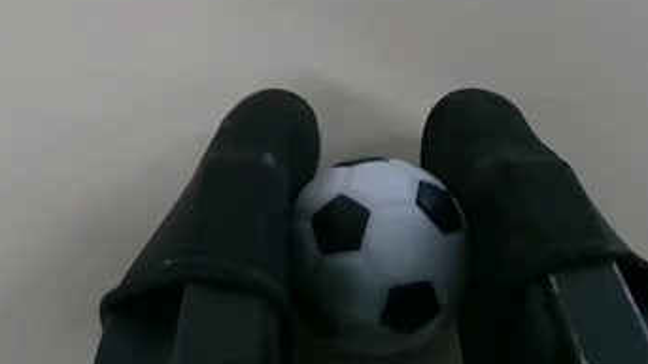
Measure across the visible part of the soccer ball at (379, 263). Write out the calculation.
True size ≈ 2.0 cm
Edge pixels: (379, 159), (379, 353)
Size in pixels = 353 − 159 = 194 px
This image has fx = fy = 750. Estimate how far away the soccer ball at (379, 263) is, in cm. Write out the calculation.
Distance = focal length × true size ÷ size in pixels = 750 × 2.0 ÷ 194 = 7.7 cm
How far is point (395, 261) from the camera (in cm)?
7.4
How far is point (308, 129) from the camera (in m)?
0.092
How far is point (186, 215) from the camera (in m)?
0.068
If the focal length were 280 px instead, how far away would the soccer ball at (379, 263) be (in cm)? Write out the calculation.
Distance = focal length × true size ÷ size in pixels = 280 × 2.0 ÷ 194 = 2.9 cm
